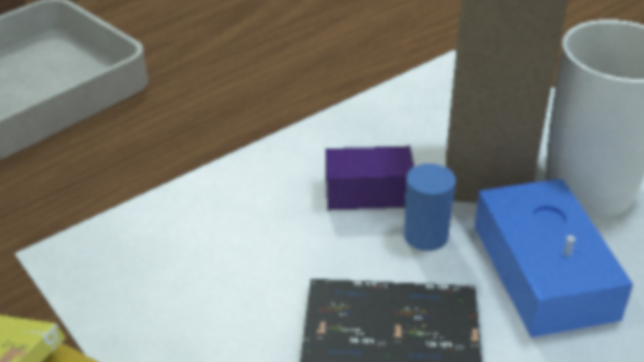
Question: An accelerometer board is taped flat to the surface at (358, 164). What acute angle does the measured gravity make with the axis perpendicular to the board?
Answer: 0°

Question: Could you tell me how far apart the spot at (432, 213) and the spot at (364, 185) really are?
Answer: 0.069 m

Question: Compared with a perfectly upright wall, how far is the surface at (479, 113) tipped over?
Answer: 0°

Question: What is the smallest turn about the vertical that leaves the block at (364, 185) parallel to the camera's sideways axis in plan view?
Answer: 2°

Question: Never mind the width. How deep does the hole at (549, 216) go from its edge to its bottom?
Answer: 0.004 m

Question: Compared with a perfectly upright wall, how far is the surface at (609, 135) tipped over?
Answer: 1°

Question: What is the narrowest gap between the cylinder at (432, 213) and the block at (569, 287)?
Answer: 0.022 m

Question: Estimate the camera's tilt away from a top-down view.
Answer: 50°

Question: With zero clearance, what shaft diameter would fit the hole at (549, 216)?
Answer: 0.024 m

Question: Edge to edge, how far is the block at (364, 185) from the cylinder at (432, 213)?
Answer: 0.015 m

